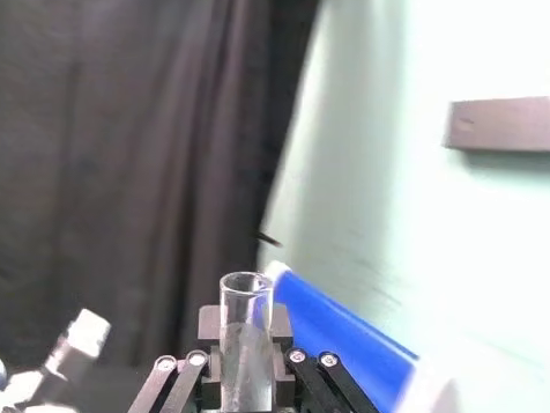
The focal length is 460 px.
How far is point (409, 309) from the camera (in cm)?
89.7
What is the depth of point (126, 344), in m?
1.258
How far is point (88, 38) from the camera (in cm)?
124.4
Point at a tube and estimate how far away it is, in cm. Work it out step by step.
Pixel: (253, 391)
Opposite edges: (221, 342), (271, 341)
Span in the image = √((271 − 221)² + (342 − 341)²) = 50 px
Real span ≈ 1.6 cm
Distance from the camera = focal length × real span / span in the image = 460 × 1.6 / 50 = 14.7 cm
